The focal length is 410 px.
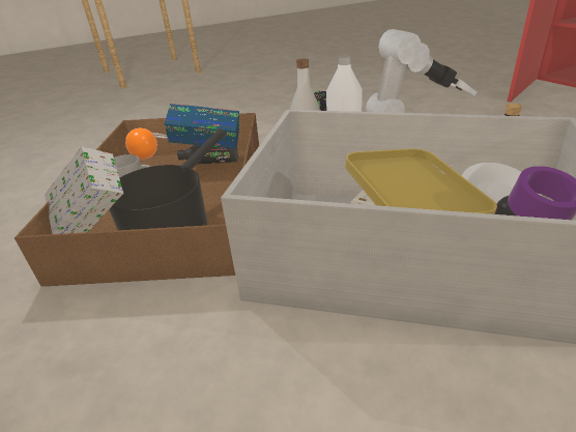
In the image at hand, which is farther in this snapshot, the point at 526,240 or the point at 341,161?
the point at 341,161

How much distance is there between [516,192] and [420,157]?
0.24m

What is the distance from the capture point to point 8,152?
1438 millimetres

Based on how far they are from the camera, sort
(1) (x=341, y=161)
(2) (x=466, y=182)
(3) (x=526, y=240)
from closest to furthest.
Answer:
(3) (x=526, y=240), (2) (x=466, y=182), (1) (x=341, y=161)

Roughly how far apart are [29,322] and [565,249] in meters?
0.88

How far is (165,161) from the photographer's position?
129.2 centimetres

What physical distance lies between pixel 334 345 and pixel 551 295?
333 millimetres

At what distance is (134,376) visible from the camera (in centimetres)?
64.3

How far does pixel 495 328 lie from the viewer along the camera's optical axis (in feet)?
2.13

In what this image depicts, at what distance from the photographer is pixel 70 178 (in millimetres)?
833

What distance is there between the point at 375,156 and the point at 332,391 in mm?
463

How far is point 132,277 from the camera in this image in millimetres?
826

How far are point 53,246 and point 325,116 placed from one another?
610 millimetres

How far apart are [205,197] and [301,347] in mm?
551

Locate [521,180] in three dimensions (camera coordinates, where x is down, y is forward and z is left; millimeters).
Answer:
(-56, 647, -372)

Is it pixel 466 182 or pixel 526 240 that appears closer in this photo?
pixel 526 240

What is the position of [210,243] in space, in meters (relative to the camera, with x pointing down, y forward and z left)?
(0.052, 0.781, 0.144)

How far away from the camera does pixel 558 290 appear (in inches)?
22.87

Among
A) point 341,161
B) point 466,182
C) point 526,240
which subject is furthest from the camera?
point 341,161

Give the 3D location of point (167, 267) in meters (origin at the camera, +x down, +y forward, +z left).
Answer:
(0.101, 0.812, 0.234)

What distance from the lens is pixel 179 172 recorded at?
997 millimetres

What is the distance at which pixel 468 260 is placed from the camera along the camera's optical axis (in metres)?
0.59
